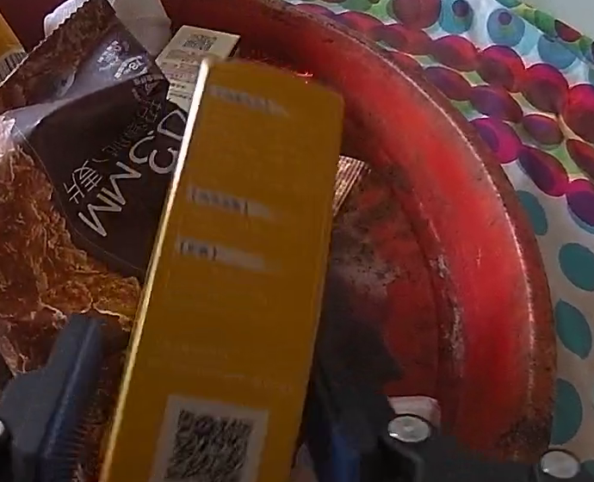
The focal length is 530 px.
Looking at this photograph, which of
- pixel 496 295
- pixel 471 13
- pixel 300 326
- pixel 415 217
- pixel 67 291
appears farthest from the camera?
pixel 471 13

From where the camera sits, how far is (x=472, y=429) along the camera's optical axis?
0.144 metres

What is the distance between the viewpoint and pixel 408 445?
7.7 centimetres

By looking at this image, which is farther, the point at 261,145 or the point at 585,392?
the point at 585,392

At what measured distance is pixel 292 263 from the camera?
8.9 cm

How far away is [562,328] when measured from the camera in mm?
188

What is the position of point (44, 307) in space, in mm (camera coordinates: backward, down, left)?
(-124, 18, 64)

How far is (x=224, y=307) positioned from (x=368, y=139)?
0.162 m

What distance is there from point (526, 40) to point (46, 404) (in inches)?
11.96

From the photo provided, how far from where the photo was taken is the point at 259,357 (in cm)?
8.3

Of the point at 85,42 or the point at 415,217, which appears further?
the point at 415,217

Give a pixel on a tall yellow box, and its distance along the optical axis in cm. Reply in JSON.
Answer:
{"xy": [238, 273], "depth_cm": 8.5}

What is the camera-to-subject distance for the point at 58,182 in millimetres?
135

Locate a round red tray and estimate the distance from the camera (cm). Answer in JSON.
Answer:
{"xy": [479, 230], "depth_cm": 17.8}

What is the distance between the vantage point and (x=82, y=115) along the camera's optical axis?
140mm

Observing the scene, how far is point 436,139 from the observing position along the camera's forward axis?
200 millimetres

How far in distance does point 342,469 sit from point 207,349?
28 millimetres

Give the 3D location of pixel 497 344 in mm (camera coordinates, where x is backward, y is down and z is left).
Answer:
(-155, 33, -63)
